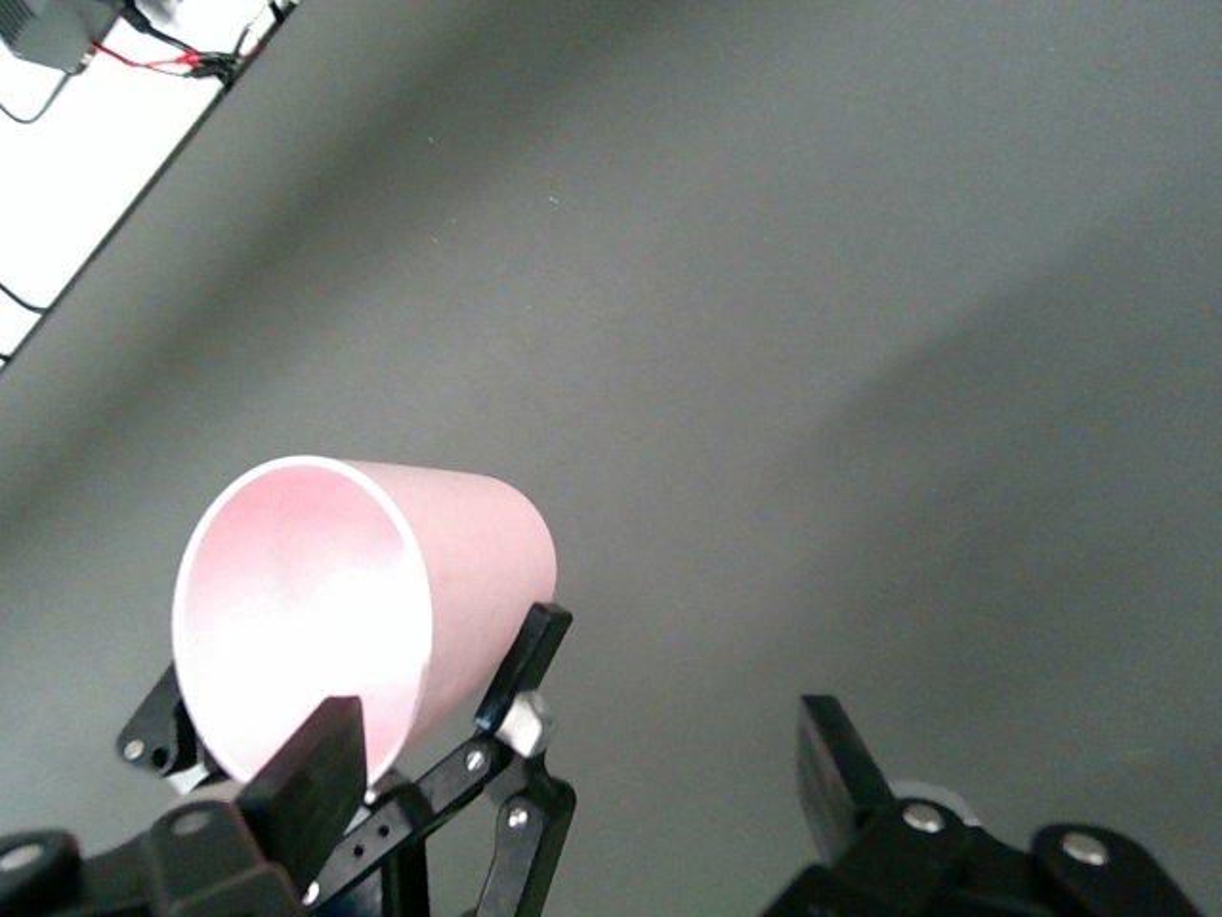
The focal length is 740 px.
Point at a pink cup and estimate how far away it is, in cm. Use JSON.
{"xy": [384, 583], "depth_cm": 22.7}
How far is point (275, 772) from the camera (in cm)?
12.0
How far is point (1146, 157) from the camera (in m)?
0.45
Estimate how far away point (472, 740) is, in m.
0.21
